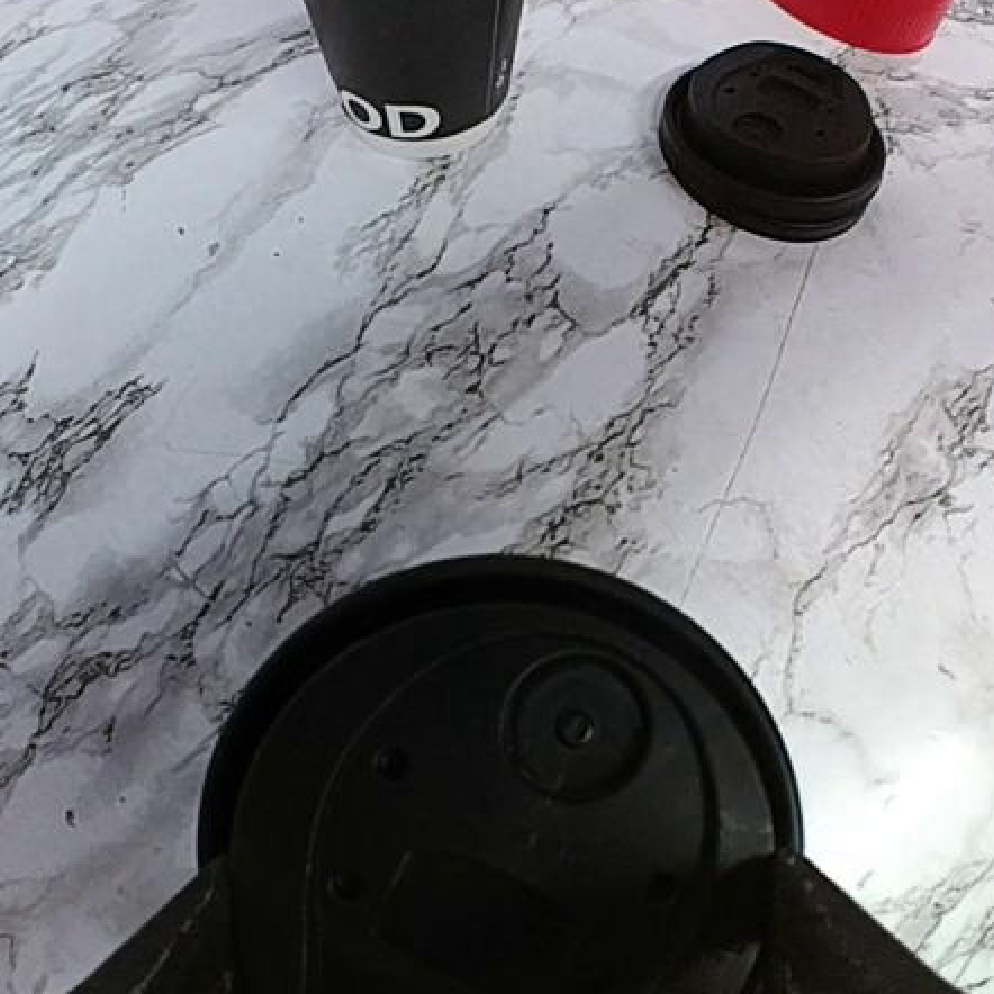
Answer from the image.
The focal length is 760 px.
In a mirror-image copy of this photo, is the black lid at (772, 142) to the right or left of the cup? left
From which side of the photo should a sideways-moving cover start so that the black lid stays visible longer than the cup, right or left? left
